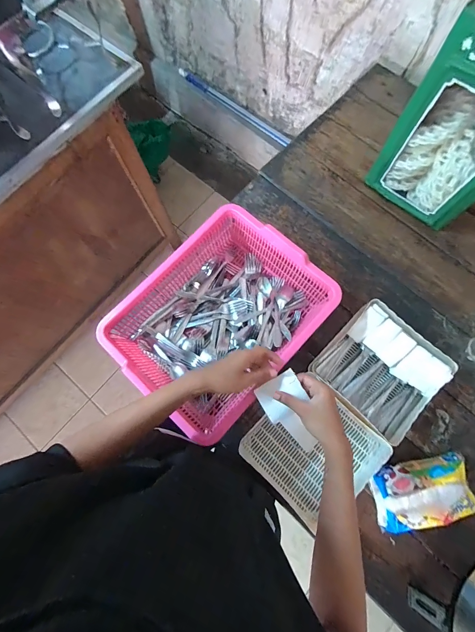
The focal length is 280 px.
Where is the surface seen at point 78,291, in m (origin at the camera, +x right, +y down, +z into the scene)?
(-0.608, -0.094, 1.084)

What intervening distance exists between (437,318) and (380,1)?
0.873 meters

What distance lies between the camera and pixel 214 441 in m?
0.487

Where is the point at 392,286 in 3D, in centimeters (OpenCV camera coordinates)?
(36.6, -6.9, 66.5)

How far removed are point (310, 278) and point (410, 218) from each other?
342mm

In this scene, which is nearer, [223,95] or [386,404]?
[386,404]

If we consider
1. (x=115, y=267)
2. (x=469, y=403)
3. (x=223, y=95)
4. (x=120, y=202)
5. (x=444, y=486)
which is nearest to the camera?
(x=444, y=486)

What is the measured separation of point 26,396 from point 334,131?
1.521 meters

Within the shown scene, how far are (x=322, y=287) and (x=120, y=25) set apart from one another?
1.923m

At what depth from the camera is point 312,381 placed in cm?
44.3

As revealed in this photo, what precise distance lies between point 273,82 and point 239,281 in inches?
42.17

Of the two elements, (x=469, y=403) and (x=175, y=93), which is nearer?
(x=469, y=403)

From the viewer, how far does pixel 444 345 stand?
62.8 cm

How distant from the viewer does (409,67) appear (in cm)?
80.9

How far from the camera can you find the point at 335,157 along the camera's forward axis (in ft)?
2.466

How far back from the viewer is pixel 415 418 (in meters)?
0.542

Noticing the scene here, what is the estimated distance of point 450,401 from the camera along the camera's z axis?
0.604 meters

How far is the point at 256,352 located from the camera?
445 millimetres

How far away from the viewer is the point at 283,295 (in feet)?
2.062

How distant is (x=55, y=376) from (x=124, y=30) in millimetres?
1823

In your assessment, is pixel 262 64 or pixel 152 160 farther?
pixel 152 160

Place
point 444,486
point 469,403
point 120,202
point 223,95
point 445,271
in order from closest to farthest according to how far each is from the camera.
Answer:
1. point 444,486
2. point 469,403
3. point 445,271
4. point 120,202
5. point 223,95

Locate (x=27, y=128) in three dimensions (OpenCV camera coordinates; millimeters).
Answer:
(-489, -438, 657)
